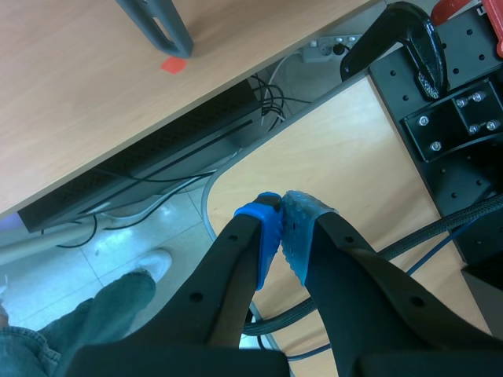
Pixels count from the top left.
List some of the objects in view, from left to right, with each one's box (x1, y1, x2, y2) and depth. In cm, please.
white shoe: [134, 248, 172, 283], 102.2 cm
red square sticker: [161, 57, 186, 75], 35.4 cm
white power strip: [301, 35, 362, 63], 99.4 cm
black metal clamp: [340, 2, 449, 100], 31.4 cm
black metal plate: [369, 8, 503, 264], 33.6 cm
black metal plate: [401, 79, 503, 162], 32.0 cm

